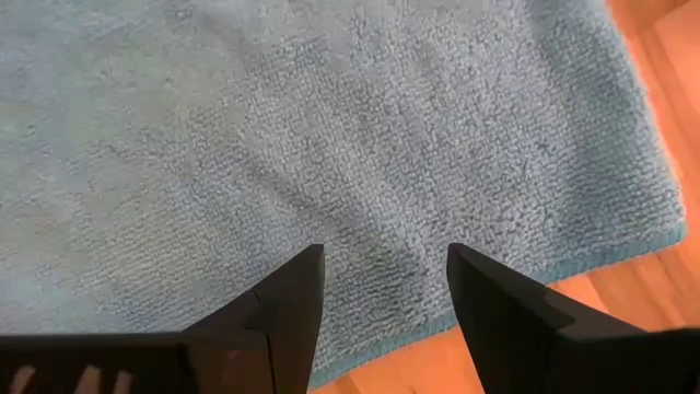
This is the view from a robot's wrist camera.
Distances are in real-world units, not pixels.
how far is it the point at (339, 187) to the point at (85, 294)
About 0.092 m.
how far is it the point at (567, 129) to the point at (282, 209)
About 0.098 m.
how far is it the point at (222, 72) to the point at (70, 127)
About 0.055 m.
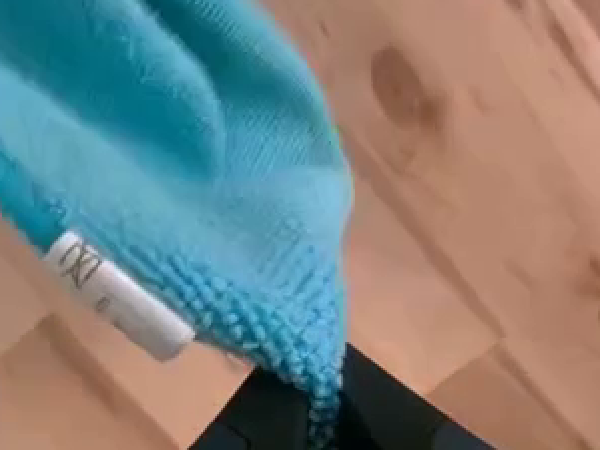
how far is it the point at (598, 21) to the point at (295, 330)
About 0.197 m.
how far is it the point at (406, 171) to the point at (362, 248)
About 0.032 m.
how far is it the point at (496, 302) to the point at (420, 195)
About 0.051 m.
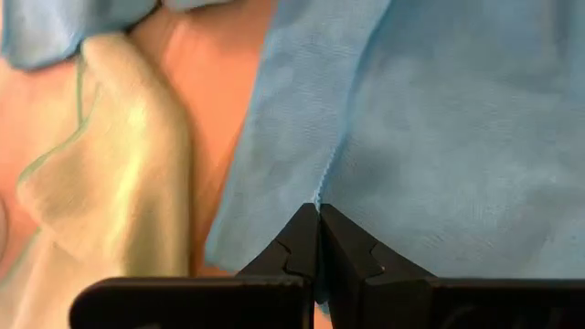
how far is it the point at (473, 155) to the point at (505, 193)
About 0.022 m.
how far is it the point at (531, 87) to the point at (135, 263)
About 0.239 m.
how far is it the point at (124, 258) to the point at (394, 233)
About 0.161 m.
